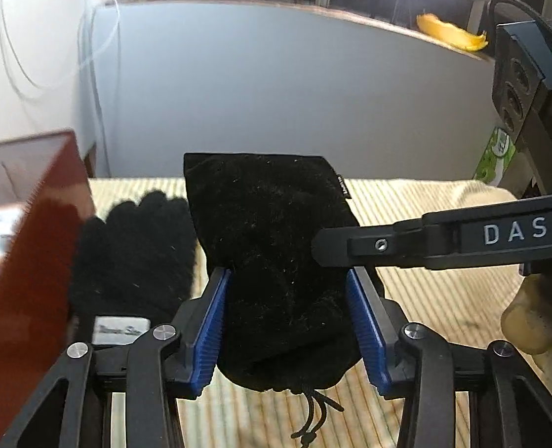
More than 0.4 m between the camera and the glove located at (134, 262)? Answer: No
Distance of point (62, 131) relative to point (274, 116) (metres)? Round it. Answer: 0.48
Distance, point (180, 288) to the glove located at (134, 262) (metres)? Round it. Answer: 0.04
What's the depth to point (67, 366) (metres)? Round it. Answer: 0.06
Point (435, 94) to point (380, 412), how far (metres)? Round it. Answer: 0.71
